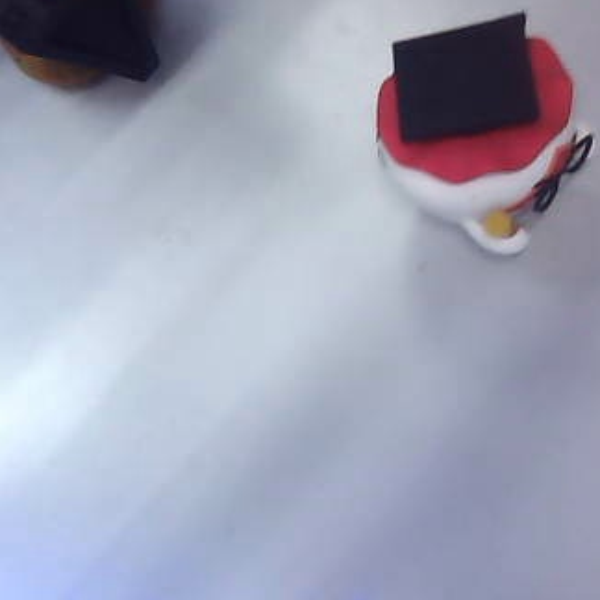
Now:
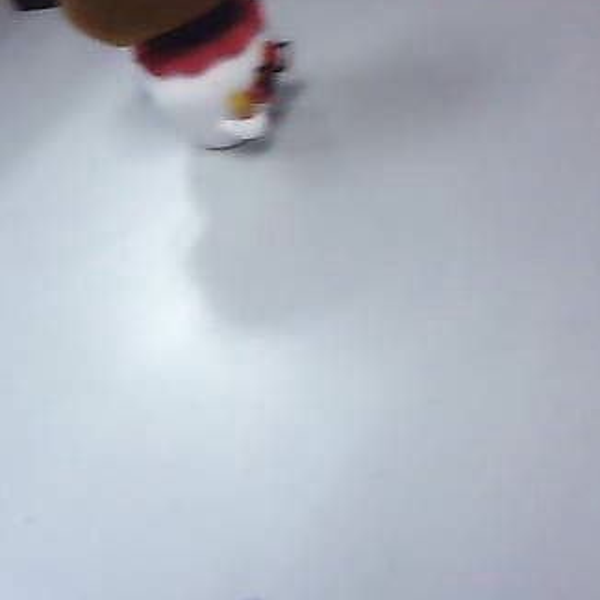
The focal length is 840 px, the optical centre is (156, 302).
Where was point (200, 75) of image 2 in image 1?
[461, 183]
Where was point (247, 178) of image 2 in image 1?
[485, 293]
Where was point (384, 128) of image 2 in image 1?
out of view
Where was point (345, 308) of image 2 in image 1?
[577, 564]
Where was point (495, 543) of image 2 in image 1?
out of view
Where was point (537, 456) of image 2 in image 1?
out of view
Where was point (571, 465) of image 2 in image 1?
out of view
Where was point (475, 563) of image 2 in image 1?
out of view
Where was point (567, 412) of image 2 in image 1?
out of view
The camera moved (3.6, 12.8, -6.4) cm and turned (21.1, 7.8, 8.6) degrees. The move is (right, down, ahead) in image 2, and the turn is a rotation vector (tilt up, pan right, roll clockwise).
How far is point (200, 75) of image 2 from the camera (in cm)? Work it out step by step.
Same point in image 1: (461, 183)
Lens distortion: small
With the camera's turn undone = (461, 183) rotated by (-21.1, -7.8, -8.6) degrees = (341, 459)
Disparity in y = 459 - 75 = 384 px
Pixels from centre = 459 - 302 = 157 px
Depth = (focal length * move down - pixels from centre * move ahead) / disparity = (840 * 12.8 - 157 * (-6.4)) / 384 = (10752 - (-1004.8)) / 384 = 11756.8 / 384 = 30.6 cm
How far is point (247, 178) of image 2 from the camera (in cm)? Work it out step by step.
Same point in image 1: (485, 293)
Lens distortion: small
With the camera's turn undone = (485, 293) rotated by (-21.1, -7.8, -8.6) degrees = (391, 565)
Disparity in y = 565 - 178 = 387 px
Pixels from centre = 565 - 302 = 263 px
Depth = (focal length * move down - pixels from centre * move ahead) / disparity = (840 * 12.8 - 263 * (-6.4)) / 387 = (10752 - (-1683.2)) / 387 = 12435.2 / 387 = 32.1 cm
